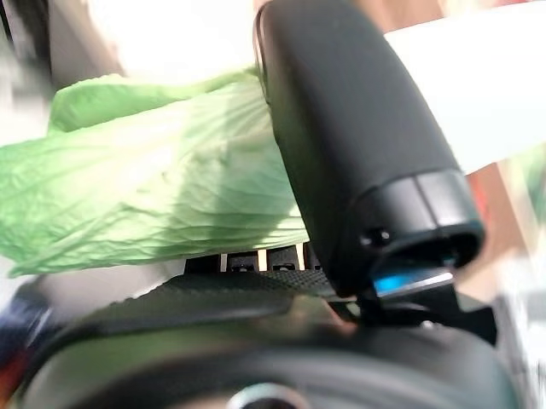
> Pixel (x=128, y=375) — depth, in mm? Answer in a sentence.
Measured from the camera, pixel (x=128, y=375) is 41 mm away.
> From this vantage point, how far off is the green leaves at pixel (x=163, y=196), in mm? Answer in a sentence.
Looking through the camera, the green leaves at pixel (x=163, y=196) are about 98 mm away.
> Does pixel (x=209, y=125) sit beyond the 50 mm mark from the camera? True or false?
true
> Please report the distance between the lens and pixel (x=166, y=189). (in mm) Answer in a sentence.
The depth of pixel (x=166, y=189) is 98 mm.
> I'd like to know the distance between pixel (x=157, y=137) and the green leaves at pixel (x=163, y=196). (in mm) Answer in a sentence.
The green leaves at pixel (x=163, y=196) lie at a distance from pixel (x=157, y=137) of about 24 mm.
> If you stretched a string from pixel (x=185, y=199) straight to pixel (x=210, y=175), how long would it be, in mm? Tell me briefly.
Straight-line distance, pixel (x=185, y=199) to pixel (x=210, y=175): 13 mm.
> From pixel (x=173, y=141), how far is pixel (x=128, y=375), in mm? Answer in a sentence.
From pixel (x=173, y=141) to pixel (x=128, y=375) it is 79 mm.
